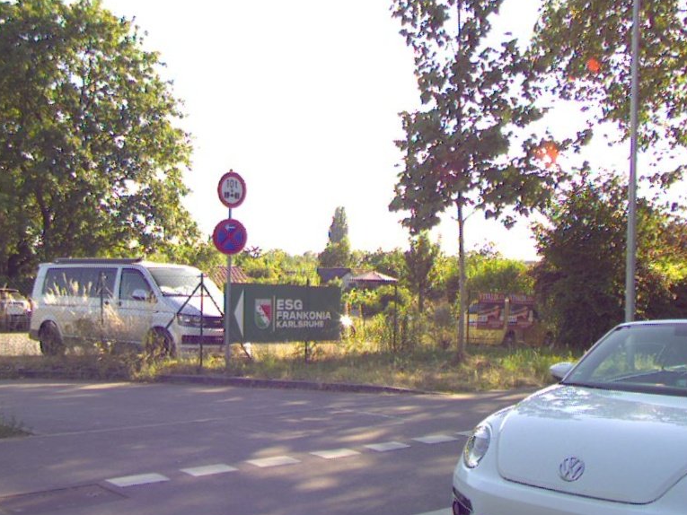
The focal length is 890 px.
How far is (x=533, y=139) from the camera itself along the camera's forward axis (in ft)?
52.1

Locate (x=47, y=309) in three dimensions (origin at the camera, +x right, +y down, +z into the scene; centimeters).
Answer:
(-515, 85, 1505)

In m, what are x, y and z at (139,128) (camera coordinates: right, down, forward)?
(-9.35, -5.70, 40.46)

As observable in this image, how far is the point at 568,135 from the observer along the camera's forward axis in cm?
1614

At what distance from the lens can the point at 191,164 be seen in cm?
4584

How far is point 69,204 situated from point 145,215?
3.70m

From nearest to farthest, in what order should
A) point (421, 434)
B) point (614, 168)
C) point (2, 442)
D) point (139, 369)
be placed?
point (2, 442), point (421, 434), point (139, 369), point (614, 168)

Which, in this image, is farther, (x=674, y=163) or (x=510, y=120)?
(x=674, y=163)

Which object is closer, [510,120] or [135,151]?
[510,120]

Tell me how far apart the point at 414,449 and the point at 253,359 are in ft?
23.0

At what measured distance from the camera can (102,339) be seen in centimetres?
1505

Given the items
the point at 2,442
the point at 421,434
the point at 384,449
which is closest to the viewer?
the point at 2,442

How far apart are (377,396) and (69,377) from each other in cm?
523

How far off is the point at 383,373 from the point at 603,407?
29.9ft

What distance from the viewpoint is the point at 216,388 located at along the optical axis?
12.6 meters

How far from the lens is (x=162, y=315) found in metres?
15.5

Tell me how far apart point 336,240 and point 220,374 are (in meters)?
62.6

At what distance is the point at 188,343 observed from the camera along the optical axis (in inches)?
609

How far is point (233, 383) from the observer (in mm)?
13224

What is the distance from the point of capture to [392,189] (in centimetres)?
1655

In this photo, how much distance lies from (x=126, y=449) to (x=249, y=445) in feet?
3.72

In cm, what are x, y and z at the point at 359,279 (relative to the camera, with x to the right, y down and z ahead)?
(102, 154, 6291)

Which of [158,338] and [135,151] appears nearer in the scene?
[158,338]
